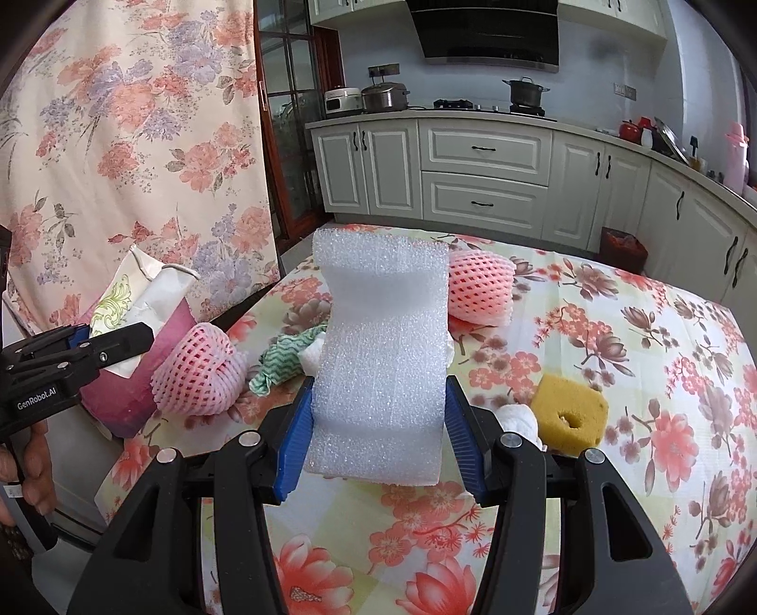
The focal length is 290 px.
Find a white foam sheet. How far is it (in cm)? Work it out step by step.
Location: (379, 383)
Opposite edges: (322, 355), (446, 359)
Size in the image = √((446 - 322)² + (359 - 355)²) = 124 px
Actual size ≈ 4.9 cm
Depth = focal length · actual size / size in the image = 290 · 4.9 / 124 = 11.5 cm
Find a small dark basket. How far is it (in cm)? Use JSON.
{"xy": [624, 257], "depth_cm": 105.2}
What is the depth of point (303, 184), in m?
2.082
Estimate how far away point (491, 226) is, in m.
1.588
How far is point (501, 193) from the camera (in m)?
1.434
